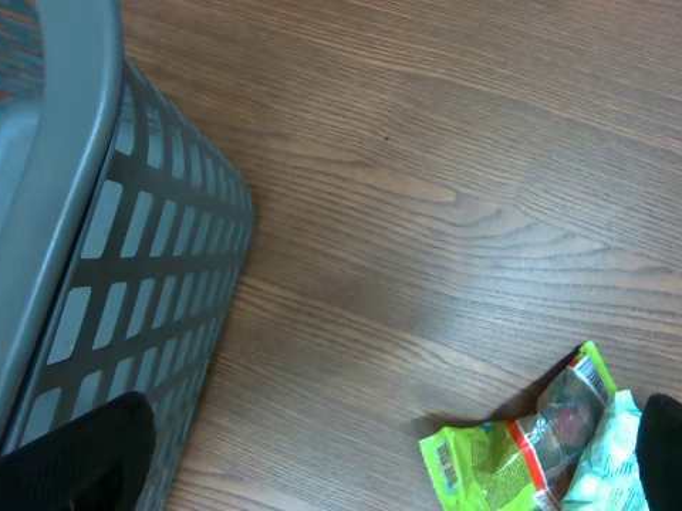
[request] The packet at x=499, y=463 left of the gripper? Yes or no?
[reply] no
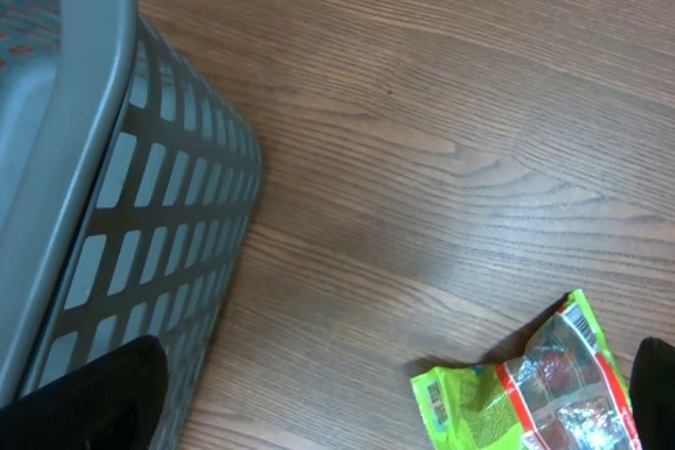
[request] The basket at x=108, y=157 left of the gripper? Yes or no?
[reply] yes
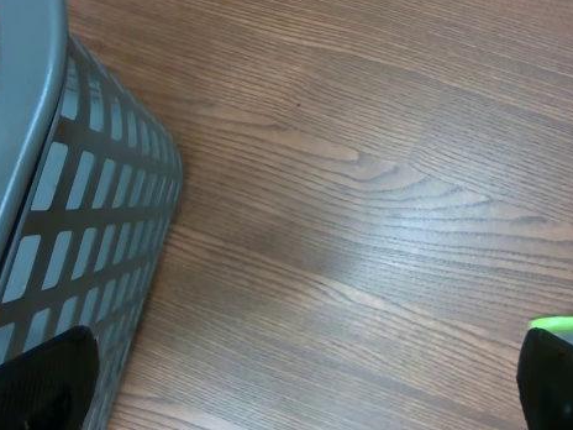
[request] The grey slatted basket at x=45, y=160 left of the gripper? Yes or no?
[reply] yes
